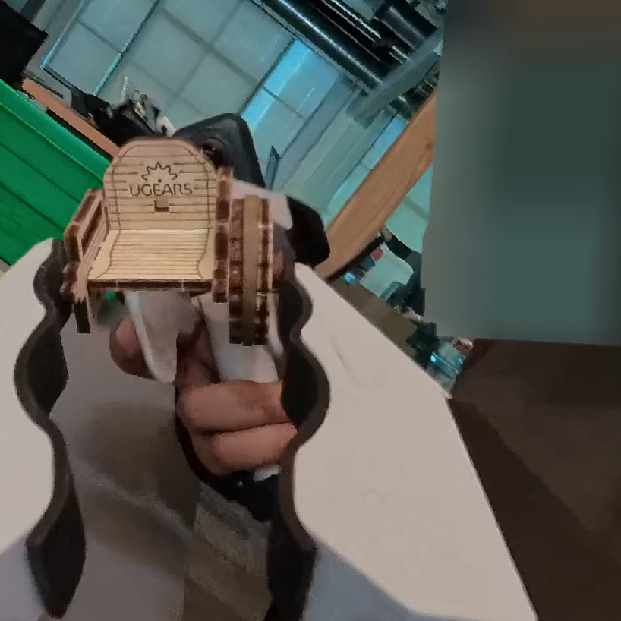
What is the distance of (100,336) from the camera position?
463 millimetres

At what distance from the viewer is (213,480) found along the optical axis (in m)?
0.27

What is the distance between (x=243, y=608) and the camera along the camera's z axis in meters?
0.29

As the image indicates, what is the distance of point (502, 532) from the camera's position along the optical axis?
77mm

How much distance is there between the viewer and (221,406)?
0.25 metres

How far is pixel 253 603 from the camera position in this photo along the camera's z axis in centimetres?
30.1

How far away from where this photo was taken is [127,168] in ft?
0.44

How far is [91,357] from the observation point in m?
0.41

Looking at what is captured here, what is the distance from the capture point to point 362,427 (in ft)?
0.29
